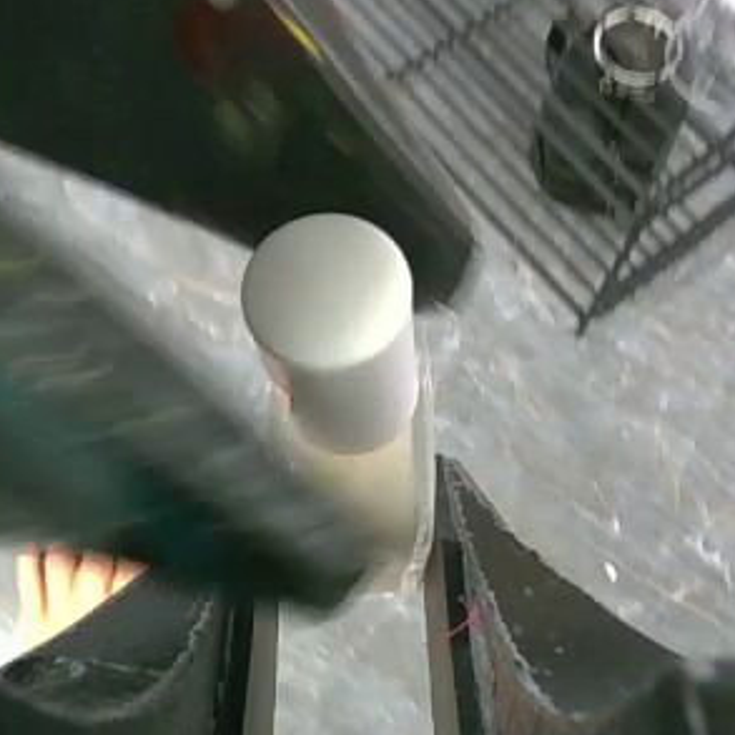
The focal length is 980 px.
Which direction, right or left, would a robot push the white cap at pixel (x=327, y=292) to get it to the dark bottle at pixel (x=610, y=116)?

right

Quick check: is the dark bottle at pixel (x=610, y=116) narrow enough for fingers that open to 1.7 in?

no

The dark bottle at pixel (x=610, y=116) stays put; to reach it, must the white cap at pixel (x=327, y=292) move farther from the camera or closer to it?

farther

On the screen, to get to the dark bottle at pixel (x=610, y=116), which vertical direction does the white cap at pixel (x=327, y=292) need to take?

up

